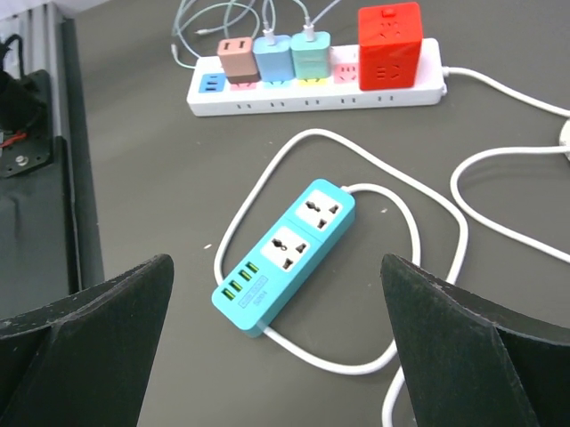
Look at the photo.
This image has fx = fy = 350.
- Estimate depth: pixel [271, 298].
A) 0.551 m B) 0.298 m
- B)
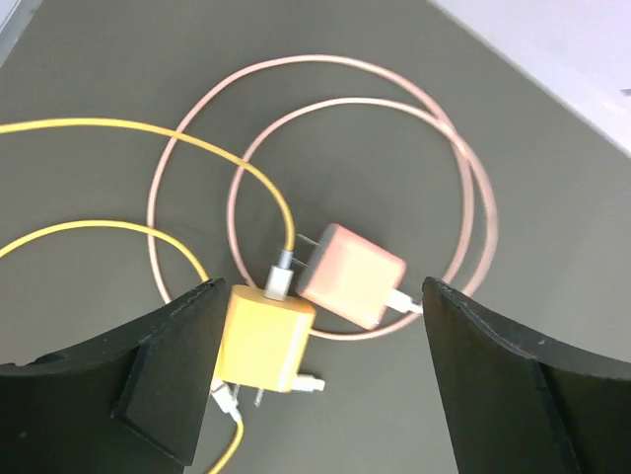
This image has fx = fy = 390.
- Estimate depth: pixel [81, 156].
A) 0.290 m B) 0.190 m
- B)
